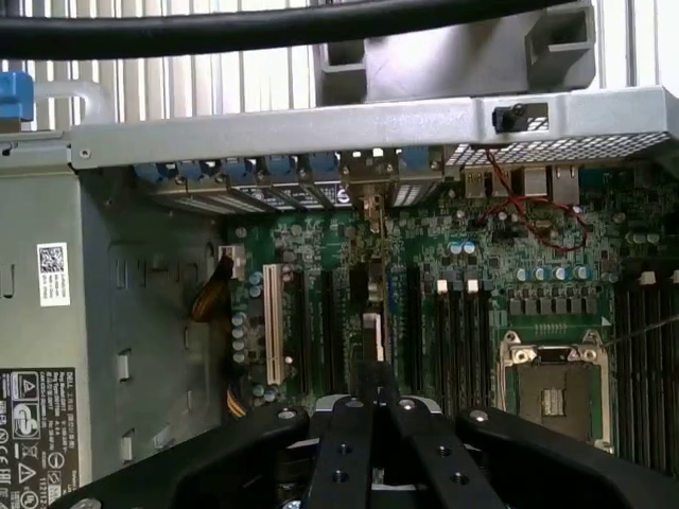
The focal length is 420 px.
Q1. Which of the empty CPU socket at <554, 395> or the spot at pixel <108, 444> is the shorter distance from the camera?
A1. spot at pixel <108, 444>

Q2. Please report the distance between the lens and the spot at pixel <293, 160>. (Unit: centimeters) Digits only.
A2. 19.0

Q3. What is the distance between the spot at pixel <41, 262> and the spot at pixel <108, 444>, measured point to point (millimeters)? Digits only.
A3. 84

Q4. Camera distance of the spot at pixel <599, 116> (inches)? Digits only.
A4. 5.8

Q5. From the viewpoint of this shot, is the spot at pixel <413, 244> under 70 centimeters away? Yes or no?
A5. yes

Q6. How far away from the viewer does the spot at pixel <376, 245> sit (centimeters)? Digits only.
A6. 30.4

